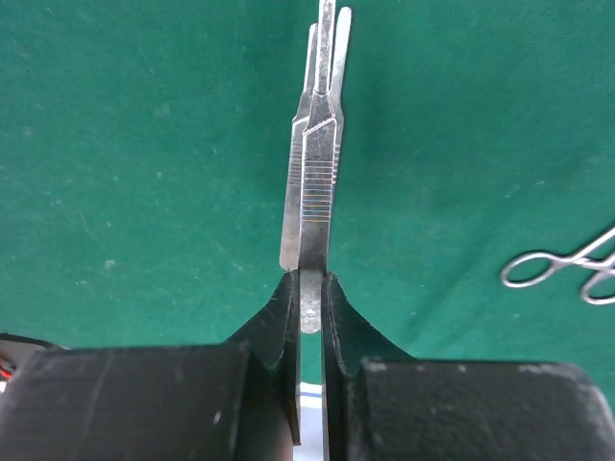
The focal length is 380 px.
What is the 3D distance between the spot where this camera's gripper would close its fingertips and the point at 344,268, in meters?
0.053

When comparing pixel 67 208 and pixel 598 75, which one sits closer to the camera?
pixel 598 75

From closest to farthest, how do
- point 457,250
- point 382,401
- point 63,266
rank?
1. point 382,401
2. point 457,250
3. point 63,266

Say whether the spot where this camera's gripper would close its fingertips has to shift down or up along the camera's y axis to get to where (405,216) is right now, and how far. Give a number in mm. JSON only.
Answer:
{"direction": "up", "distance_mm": 27}

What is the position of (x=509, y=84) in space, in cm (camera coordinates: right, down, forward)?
(6.3, -5.0, 12.2)

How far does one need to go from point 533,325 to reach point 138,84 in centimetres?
23.9

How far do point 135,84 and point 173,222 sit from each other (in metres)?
0.070

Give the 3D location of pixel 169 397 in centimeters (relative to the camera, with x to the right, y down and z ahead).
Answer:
(-1.2, 1.3, 3.1)

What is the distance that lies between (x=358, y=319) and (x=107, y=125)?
12.3cm

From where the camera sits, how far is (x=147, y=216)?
0.183 metres

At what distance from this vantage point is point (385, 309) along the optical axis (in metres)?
0.226

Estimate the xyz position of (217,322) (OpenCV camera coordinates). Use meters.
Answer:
(-0.066, 0.058, 0.255)

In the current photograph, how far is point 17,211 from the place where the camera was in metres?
0.187

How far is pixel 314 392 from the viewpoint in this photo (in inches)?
12.33

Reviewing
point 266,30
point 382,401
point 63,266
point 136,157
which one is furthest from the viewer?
point 63,266

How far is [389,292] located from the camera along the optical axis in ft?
0.698

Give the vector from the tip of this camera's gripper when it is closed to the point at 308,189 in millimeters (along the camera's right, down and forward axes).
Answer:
(-1, -33, -28)

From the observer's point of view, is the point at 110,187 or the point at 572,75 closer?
the point at 572,75

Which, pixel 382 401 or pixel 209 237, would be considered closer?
pixel 382 401

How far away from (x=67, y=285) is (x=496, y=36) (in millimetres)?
260

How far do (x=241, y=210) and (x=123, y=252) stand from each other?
0.080 m

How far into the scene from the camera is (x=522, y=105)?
0.415ft

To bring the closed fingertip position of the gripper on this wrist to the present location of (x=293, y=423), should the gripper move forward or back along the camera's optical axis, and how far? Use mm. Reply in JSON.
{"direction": "back", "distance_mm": 80}

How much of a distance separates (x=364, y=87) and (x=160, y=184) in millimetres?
98

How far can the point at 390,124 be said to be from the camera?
0.447 feet

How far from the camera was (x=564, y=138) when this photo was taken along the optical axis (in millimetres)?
134

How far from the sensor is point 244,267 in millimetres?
208
